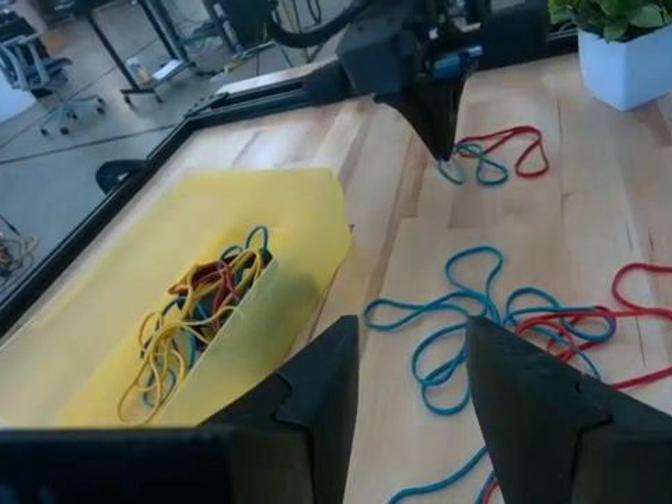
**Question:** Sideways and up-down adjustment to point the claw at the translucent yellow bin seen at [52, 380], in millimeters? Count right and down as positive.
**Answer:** (-260, 155)

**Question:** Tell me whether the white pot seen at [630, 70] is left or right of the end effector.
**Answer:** right

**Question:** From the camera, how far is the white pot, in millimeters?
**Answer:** 382

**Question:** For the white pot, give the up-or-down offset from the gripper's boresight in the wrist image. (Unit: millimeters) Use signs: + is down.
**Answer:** -73

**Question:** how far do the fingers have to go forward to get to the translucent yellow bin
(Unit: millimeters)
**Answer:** 199

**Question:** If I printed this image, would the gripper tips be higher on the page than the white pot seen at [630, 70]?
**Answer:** no

